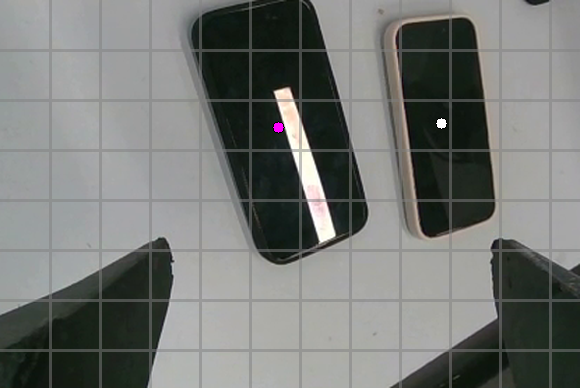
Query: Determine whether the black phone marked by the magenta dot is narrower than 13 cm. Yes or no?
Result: Yes.
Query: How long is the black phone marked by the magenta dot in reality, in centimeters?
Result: About 15.0 cm.
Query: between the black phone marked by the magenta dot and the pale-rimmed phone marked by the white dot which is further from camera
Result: The pale-rimmed phone.
